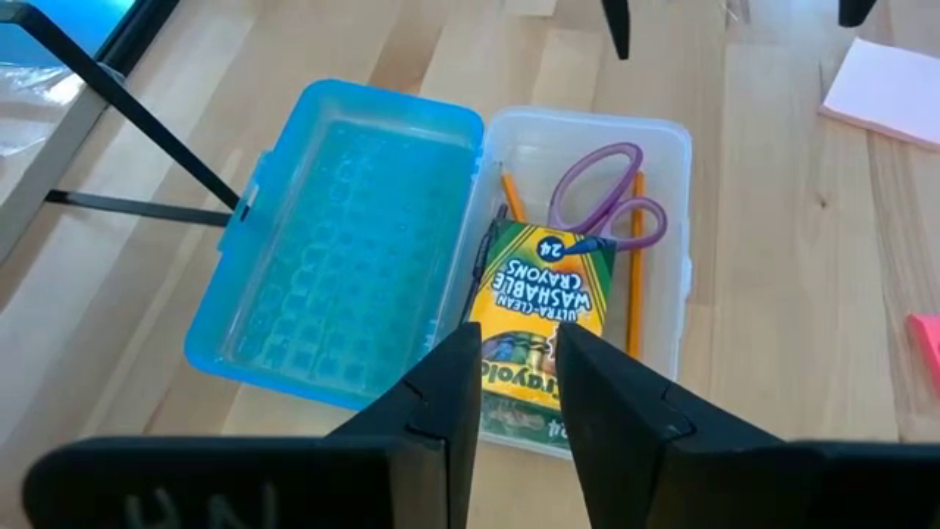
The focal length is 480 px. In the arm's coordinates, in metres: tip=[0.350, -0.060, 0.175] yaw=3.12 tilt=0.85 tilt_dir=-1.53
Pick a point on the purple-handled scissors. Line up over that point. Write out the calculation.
Purple-handled scissors: pixel (614, 206)
Spot straight below the gripper: (518, 455)
Error right in the picture ≈ 0.068 m
Error up in the picture ≈ 0.143 m
Picture right, in the arm's axes = (cos(yaw), sin(yaw)) = (cos(3.12), sin(3.12)) = (-1.000, 0.022)
Picture up, in the arm's axes = (-sin(yaw), cos(yaw)) = (-0.022, -1.000)
Move = error right × picture right + error up × picture up = 0.068 × (-1.000, 0.022) + 0.143 × (-0.022, -1.000) = (-0.071, -0.142) m
New position = tip + move = (0.350, -0.060) + (-0.071, -0.142) = (0.279, -0.202) m
Distance to move = √((-0.071)² + (-0.142)²) = 0.159 m
Lined up before the move (within 0.02 m)? 0.159 ≥ 0.02, so no
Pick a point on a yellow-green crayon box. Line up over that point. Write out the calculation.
Yellow-green crayon box: pixel (550, 265)
Spot straight below the gripper: (518, 455)
Error right in the picture ≈ 0.022 m
Error up in the picture ≈ 0.091 m
Picture right, in the arm's axes = (cos(yaw), sin(yaw)) = (cos(3.12), sin(3.12)) = (-1.000, 0.022)
Picture up, in the arm's axes = (-sin(yaw), cos(yaw)) = (-0.022, -1.000)
Move = error right × picture right + error up × picture up = 0.022 × (-1.000, 0.022) + 0.091 × (-0.022, -1.000) = (-0.024, -0.091) m
New position = tip + move = (0.350, -0.060) + (-0.024, -0.091) = (0.326, -0.151) m
Distance to move = √((-0.024)² + (-0.091)²) = 0.094 m
Lined up before the move (within 0.02 m)? 0.094 ≥ 0.02, so no
